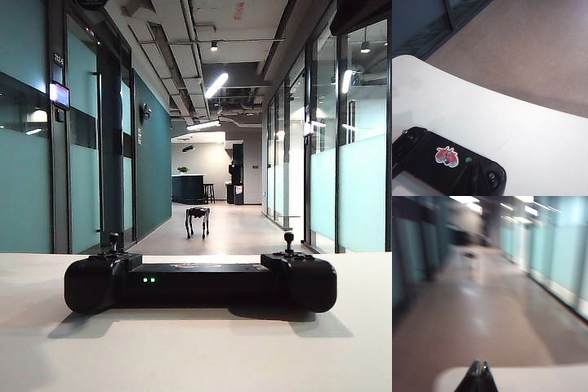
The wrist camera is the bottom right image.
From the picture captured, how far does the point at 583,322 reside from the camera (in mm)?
2335

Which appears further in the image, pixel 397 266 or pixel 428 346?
pixel 397 266

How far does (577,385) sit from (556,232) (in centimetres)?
300.1

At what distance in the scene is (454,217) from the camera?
5688 millimetres

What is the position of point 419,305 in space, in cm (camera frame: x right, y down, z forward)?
(-105.8, 16.8, 283.9)

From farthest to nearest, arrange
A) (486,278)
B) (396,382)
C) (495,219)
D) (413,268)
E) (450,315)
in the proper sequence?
(495,219) > (486,278) > (413,268) > (450,315) > (396,382)

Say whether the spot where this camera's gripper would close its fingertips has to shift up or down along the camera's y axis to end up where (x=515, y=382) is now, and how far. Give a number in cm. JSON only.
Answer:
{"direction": "down", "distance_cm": 15.8}

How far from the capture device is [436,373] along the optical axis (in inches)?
59.12

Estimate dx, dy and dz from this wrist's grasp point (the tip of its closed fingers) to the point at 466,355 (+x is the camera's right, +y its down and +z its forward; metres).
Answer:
(-0.213, 0.526, 1.619)

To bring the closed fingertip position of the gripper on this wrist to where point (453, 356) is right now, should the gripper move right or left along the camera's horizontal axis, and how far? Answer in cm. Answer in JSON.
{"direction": "left", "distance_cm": 32.2}

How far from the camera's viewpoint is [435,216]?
4121 millimetres

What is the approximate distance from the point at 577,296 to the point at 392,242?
241.9 centimetres

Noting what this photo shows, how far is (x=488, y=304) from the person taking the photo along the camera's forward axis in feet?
9.49

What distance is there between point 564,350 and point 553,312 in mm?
915

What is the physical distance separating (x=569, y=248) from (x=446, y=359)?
7.206ft

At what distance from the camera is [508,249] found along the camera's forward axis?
5936 millimetres

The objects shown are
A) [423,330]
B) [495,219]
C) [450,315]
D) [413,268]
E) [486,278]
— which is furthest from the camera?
[495,219]

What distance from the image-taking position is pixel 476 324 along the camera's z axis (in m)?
2.28

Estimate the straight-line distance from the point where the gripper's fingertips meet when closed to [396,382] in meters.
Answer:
1.61

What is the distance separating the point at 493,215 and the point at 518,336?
15.343ft

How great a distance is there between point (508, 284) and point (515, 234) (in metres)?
2.05

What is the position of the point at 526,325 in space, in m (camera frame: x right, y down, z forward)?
(0.455, 0.385, 2.260)

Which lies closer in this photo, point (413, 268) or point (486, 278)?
point (413, 268)

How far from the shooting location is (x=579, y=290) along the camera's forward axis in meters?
2.47

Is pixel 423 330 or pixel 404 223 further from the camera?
pixel 404 223

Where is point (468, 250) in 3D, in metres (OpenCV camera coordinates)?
(-0.690, -1.433, 6.149)

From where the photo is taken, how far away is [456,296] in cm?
317.6
